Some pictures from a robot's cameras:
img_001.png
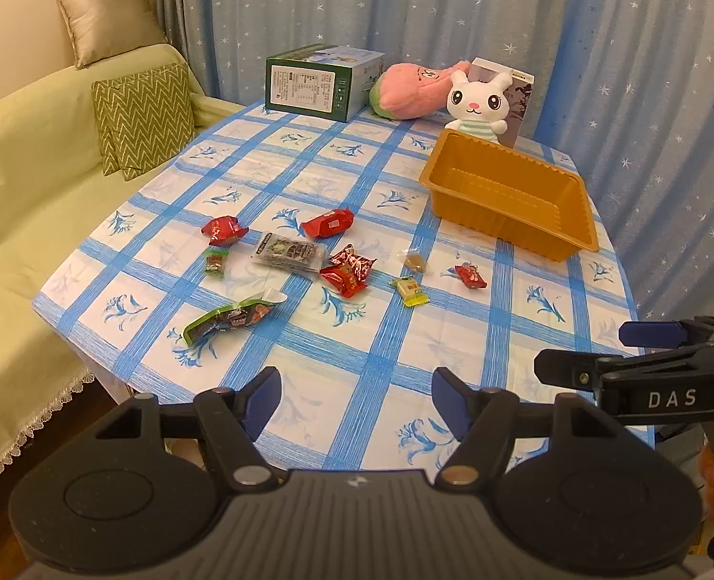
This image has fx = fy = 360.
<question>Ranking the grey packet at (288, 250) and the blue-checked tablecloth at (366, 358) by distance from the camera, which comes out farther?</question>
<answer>grey packet</answer>
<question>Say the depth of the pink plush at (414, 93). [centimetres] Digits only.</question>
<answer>66.9</answer>
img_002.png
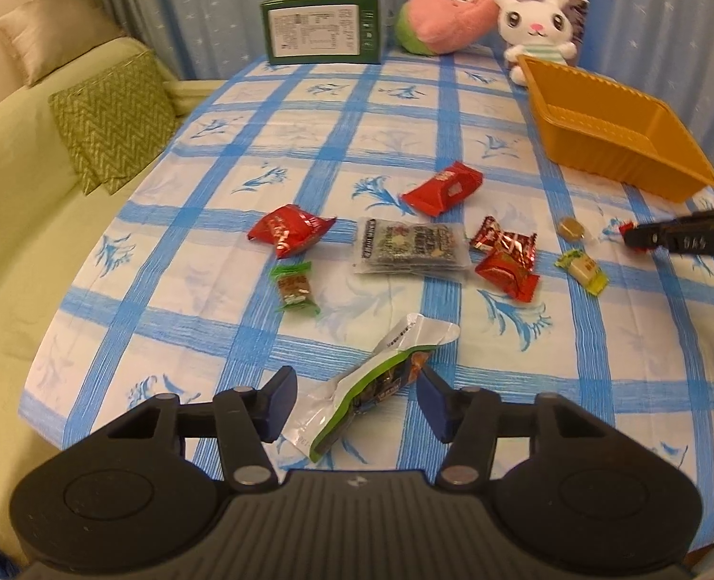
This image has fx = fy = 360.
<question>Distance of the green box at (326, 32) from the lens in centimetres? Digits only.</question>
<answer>47.6</answer>
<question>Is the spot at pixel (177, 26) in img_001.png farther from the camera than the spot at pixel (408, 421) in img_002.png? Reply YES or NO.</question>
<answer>YES</answer>
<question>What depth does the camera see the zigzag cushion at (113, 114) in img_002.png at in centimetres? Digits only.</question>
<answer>81.5</answer>
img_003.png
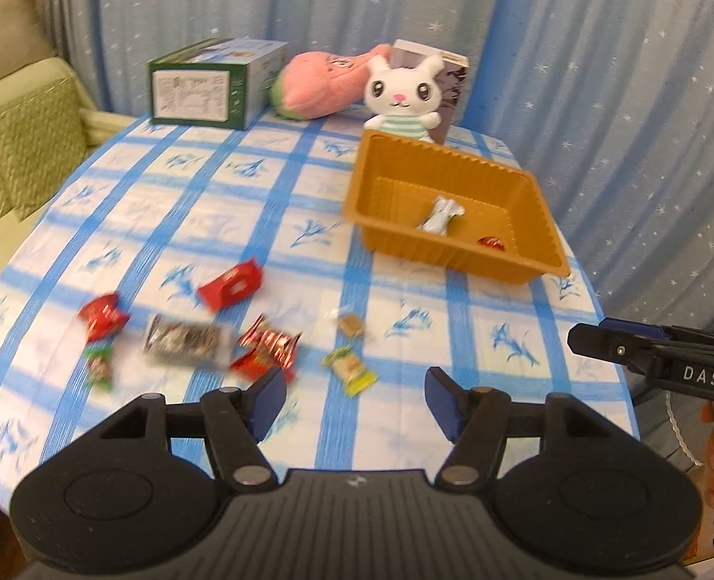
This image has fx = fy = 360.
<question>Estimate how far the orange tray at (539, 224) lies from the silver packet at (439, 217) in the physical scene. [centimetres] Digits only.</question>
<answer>14.6</answer>
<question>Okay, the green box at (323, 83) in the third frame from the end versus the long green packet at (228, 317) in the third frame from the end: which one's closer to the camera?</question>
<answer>long green packet</answer>
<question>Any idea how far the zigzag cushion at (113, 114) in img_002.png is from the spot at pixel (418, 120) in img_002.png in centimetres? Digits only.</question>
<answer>99.8</answer>
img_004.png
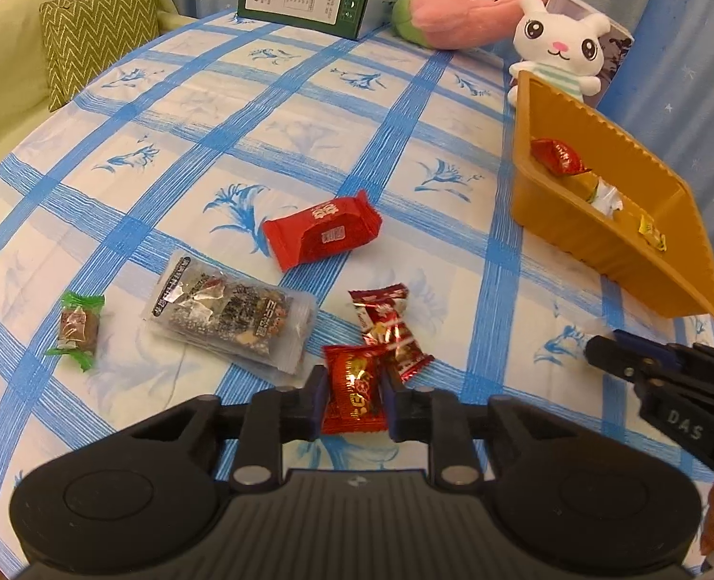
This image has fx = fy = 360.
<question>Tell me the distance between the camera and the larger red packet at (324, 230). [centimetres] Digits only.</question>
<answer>19.4</answer>
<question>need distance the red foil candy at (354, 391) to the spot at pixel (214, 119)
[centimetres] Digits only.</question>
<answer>25.5</answer>
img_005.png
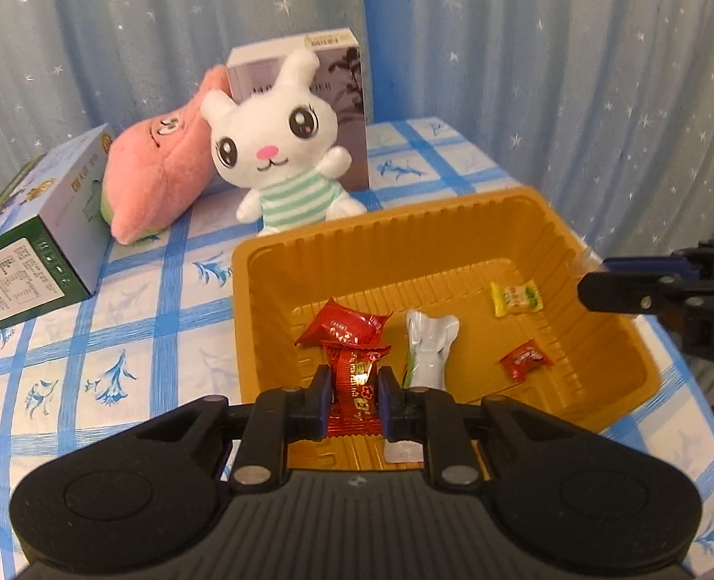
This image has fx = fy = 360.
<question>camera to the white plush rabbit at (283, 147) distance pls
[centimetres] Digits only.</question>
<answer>28.1</answer>
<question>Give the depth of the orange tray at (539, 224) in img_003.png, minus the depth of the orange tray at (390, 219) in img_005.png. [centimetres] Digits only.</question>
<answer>16.0</answer>
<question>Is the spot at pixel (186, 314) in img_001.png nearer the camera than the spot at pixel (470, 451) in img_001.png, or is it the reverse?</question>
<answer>spot at pixel (470, 451) in img_001.png</answer>
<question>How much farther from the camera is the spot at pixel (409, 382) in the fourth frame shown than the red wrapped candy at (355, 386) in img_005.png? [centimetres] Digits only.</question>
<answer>4.2</answer>
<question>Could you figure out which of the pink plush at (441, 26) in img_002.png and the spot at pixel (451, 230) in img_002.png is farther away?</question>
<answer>pink plush at (441, 26) in img_002.png</answer>
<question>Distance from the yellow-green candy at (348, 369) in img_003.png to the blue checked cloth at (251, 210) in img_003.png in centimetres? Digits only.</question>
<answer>24.7</answer>
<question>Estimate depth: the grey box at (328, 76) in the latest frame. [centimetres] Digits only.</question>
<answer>31.0</answer>
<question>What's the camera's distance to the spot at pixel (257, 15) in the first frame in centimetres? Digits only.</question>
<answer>100.4</answer>
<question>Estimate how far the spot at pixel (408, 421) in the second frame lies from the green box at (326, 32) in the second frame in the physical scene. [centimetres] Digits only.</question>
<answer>58.4</answer>
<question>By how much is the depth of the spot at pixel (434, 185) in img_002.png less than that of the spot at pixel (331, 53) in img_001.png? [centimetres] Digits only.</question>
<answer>42.5</answer>
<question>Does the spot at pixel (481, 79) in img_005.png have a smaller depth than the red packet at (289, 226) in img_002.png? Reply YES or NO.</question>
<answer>NO</answer>
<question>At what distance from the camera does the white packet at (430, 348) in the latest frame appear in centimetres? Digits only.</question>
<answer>24.8</answer>
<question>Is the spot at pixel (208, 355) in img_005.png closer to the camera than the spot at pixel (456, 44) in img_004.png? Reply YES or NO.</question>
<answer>YES</answer>
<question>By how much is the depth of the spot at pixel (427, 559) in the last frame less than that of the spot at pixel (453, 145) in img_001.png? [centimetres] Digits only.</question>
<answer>54.0</answer>
